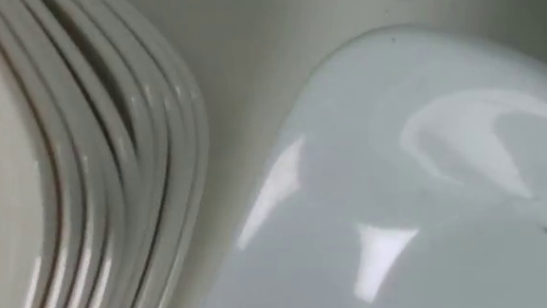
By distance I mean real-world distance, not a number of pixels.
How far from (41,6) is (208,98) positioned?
6.5cm

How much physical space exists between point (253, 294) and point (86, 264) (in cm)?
6.4

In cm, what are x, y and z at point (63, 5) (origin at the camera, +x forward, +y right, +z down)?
(27.0, -6.1, -4.3)

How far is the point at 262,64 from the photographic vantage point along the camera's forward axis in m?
0.30

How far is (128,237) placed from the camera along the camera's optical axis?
245mm

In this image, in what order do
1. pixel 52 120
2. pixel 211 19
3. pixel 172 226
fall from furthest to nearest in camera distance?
pixel 211 19 > pixel 172 226 > pixel 52 120

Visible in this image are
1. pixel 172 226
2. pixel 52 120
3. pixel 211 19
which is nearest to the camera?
pixel 52 120

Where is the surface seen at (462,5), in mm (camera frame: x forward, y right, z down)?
(260, 57, -45)

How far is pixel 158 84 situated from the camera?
0.869 ft

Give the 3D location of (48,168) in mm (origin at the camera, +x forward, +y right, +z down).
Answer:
(223, -55, 4)

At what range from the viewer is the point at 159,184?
0.26 meters

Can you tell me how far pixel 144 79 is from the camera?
262 millimetres

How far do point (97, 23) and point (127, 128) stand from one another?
0.04 metres

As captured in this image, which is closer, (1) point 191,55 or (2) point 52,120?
(2) point 52,120

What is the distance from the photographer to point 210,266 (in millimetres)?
314

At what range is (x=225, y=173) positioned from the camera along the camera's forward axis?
0.30m

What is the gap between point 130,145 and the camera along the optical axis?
244 millimetres

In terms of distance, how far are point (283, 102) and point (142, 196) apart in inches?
2.65

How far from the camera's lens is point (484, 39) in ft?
0.84

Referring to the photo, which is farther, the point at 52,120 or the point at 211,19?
the point at 211,19

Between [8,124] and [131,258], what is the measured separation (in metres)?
0.05

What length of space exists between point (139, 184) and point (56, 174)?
0.03 metres
